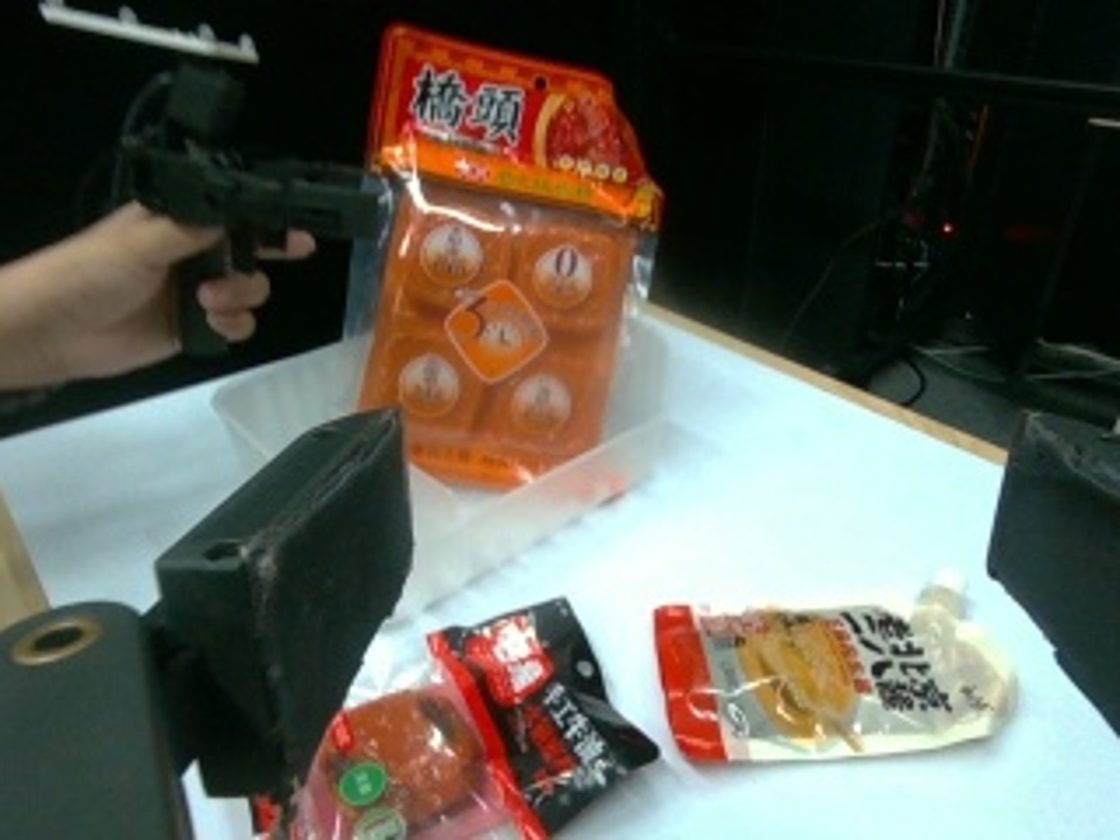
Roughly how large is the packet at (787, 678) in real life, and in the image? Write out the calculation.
Actual span ~ 16.0 cm
Opposite edges: (667, 691), (1002, 657)
Span in the image = sqrt((1002 - 667)**2 + (691 - 657)**2) = 337 px
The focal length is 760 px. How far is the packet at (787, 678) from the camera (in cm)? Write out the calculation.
Distance = focal length * actual span / span in the image = 760 * 16.0 / 337 = 36.1 cm
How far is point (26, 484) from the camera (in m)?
0.475
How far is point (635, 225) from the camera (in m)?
0.482
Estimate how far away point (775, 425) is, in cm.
55.9
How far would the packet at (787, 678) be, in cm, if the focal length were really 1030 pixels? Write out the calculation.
Distance = focal length * actual span / span in the image = 1030 * 16.0 / 337 = 48.9 cm
